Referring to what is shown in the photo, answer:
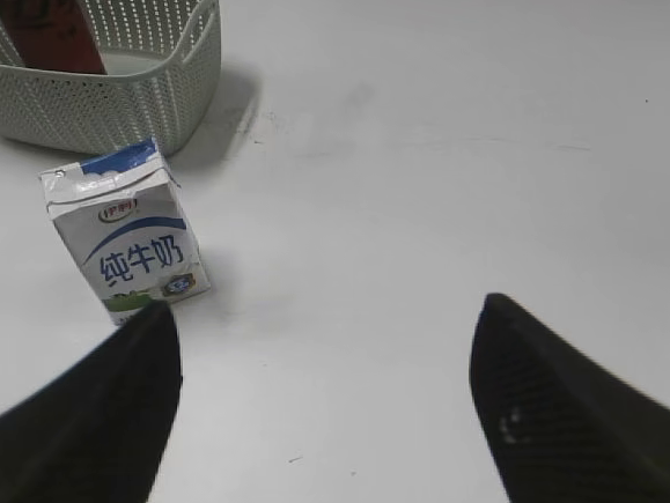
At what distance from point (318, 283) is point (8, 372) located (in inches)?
8.02

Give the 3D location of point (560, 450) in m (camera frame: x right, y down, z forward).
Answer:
(0.034, 0.030, 0.088)

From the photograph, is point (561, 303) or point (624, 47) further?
point (624, 47)

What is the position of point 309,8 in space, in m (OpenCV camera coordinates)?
(-0.027, -0.258, 0.594)

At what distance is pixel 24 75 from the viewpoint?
1.283 ft

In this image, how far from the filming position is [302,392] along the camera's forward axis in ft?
1.132

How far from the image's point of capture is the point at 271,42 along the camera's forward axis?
1.846 feet

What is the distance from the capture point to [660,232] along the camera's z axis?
39.4 cm

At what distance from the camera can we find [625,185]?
42.4 centimetres

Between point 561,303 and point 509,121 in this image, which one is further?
point 509,121

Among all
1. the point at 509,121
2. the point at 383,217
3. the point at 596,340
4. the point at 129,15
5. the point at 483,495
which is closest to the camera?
the point at 483,495

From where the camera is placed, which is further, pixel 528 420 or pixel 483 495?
pixel 483 495

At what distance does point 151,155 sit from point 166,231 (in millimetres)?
44

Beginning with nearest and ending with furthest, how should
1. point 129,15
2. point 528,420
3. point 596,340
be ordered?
point 528,420
point 596,340
point 129,15

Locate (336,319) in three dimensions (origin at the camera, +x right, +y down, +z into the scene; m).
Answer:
(0.001, 0.044, 0.372)

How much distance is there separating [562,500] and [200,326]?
314mm

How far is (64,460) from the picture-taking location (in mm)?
68

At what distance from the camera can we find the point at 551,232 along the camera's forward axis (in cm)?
40.1

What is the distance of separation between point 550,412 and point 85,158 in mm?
466

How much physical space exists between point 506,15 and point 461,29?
5.2cm

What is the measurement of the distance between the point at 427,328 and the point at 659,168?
228 millimetres

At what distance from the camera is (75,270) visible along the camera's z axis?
1.339 ft

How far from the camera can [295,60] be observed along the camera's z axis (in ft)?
1.778
